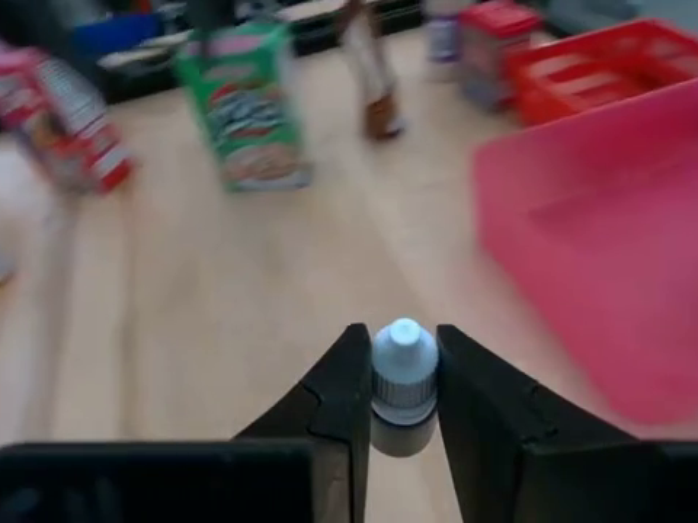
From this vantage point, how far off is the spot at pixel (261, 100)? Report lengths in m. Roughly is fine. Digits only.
0.35
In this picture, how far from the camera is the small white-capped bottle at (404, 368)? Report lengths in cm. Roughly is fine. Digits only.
9
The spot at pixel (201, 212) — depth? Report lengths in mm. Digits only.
399
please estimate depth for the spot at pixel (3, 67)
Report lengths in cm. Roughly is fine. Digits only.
36
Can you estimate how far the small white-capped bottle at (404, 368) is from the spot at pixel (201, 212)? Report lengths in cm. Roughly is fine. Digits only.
34
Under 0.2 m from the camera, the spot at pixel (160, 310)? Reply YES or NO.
NO
